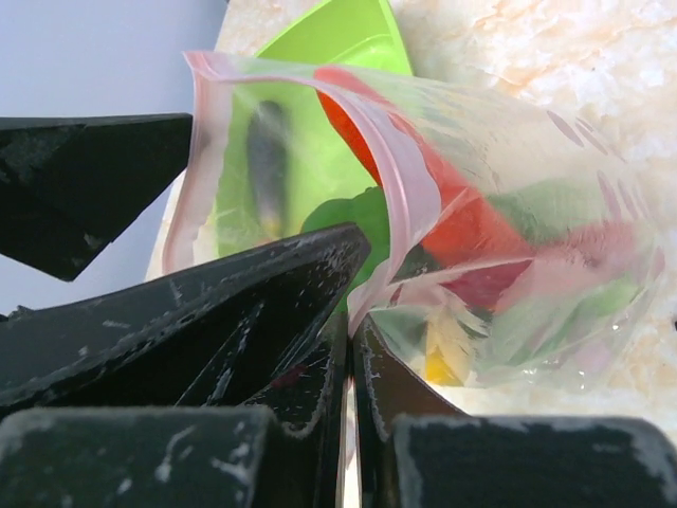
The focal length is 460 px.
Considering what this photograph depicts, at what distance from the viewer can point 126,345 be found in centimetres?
7.7

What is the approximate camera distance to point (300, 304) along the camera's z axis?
0.368 ft

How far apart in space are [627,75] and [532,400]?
0.29 m

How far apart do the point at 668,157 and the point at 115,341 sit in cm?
40.8

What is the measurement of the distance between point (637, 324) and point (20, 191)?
0.38 metres

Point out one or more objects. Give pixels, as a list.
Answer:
- zipper (407,175)

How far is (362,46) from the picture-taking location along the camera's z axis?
0.56 metres

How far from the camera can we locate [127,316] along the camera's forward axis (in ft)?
0.27

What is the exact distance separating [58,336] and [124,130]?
105 millimetres

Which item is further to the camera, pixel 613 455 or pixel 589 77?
pixel 589 77

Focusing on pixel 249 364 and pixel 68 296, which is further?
pixel 68 296

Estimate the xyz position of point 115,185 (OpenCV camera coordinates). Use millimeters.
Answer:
(-79, -24, 167)

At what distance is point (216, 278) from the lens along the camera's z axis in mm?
93

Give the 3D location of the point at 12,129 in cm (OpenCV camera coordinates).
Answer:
(-9.6, -3.7, 14.0)

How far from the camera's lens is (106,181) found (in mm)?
164

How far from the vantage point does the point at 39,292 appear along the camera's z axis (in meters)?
0.72

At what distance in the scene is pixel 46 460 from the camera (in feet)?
0.10

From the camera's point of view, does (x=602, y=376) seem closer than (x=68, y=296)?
Yes
